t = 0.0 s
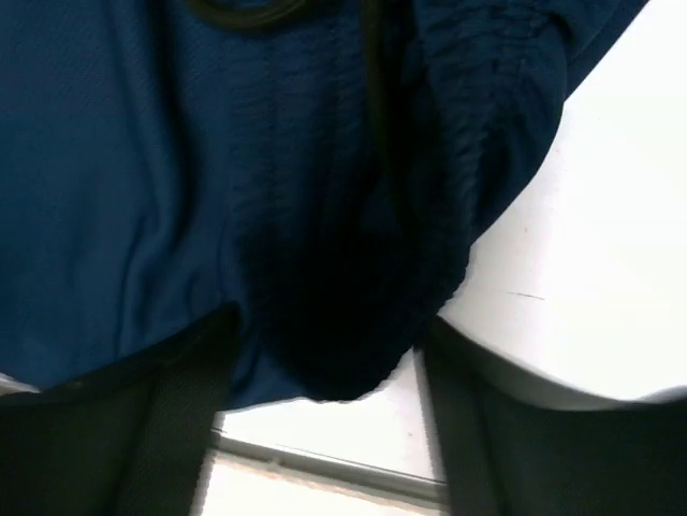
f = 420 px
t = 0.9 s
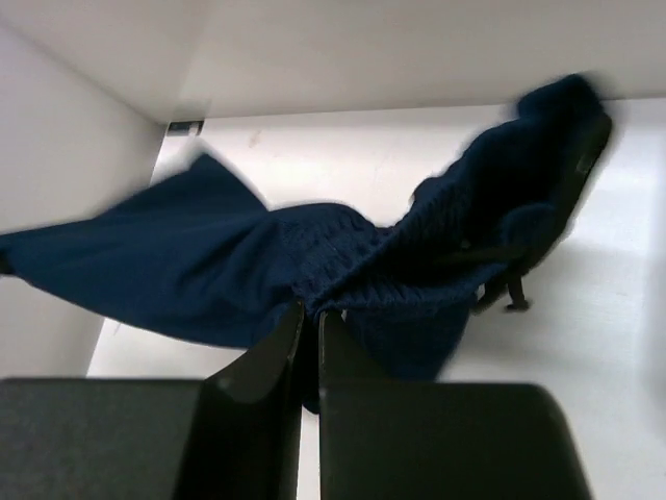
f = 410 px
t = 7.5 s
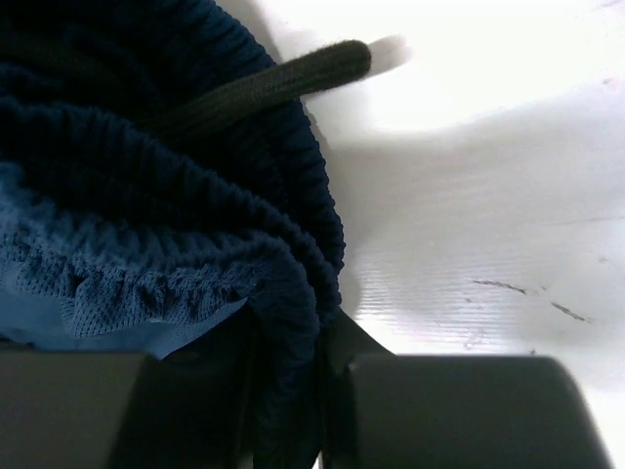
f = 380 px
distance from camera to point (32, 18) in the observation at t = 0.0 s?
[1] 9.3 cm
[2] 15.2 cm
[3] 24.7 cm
2
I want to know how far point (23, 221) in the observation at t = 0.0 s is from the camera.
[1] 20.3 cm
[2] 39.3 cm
1
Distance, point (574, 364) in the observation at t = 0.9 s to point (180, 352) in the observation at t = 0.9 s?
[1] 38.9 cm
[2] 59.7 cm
2
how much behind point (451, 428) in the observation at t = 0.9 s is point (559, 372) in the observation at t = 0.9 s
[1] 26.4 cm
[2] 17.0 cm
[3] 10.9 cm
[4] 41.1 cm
4
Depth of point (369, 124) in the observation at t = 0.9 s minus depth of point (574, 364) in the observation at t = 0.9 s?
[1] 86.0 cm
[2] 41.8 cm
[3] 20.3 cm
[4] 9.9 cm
3
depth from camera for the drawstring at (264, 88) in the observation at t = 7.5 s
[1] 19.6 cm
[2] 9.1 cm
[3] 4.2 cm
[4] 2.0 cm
2
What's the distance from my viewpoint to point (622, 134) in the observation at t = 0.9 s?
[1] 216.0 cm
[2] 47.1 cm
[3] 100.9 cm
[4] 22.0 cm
2
